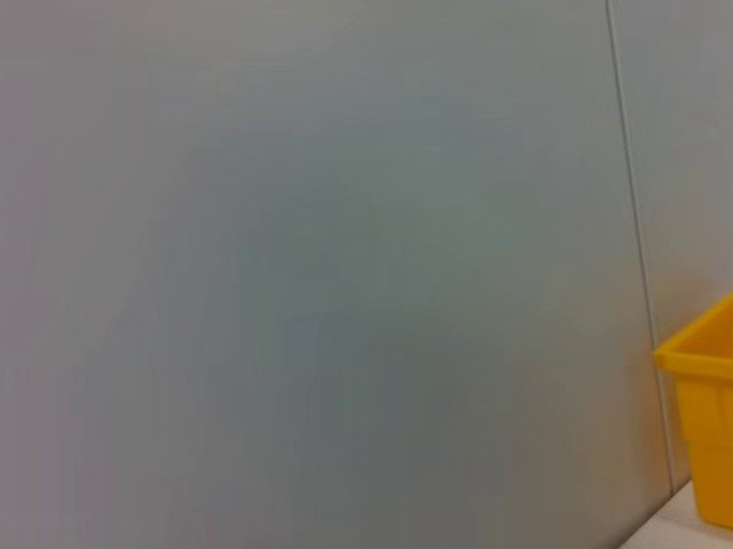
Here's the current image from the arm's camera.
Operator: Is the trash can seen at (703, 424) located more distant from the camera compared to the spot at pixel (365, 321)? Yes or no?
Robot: Yes
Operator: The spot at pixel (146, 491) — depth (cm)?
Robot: Approx. 26.2cm
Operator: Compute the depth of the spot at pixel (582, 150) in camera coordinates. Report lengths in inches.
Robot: Approx. 15.5in
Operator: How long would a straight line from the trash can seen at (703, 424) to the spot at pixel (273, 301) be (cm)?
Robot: Approx. 27.8cm
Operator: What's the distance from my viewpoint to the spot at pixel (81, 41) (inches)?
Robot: Approx. 9.5in
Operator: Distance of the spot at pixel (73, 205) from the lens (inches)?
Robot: Approx. 9.5in
